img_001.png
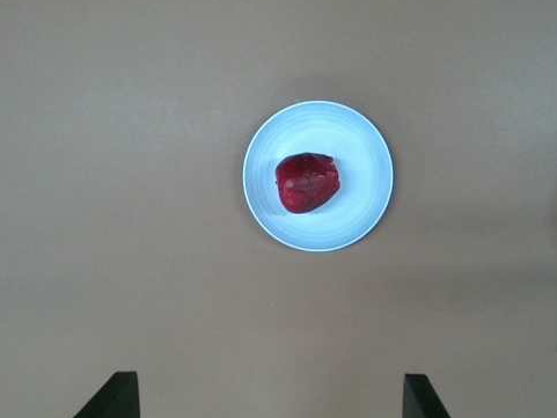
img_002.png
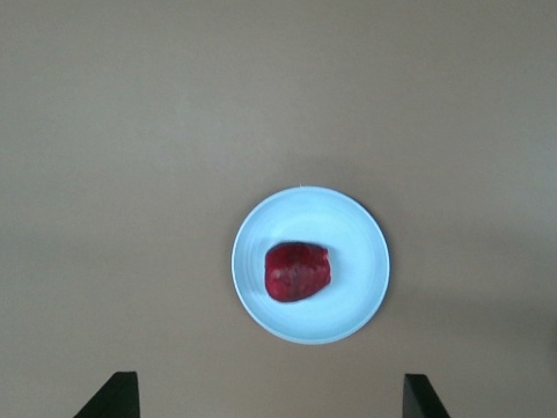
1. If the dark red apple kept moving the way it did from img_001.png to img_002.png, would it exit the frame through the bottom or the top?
the bottom
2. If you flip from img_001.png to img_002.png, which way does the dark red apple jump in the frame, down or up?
down
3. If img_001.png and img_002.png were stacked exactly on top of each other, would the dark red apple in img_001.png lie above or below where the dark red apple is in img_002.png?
above
